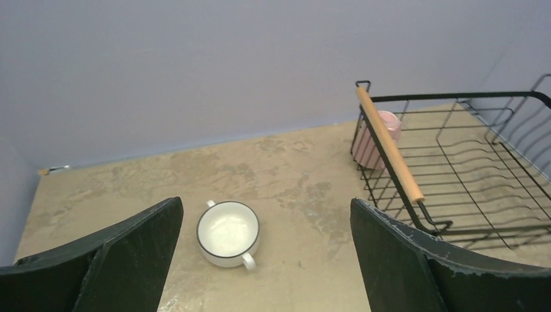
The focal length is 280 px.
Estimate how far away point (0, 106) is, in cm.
50.0
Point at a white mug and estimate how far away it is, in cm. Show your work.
Location: (228, 227)
Edges: (224, 267), (231, 201)
Size in the image = sqrt((231 - 224)**2 + (267 - 201)**2) = 66 px
Physical size ~ 11.4 cm
Depth = focal length * physical size / size in the image = 280 * 11.4 / 66 = 48.4 cm
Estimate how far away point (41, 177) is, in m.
0.601
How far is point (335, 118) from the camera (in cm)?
75.2
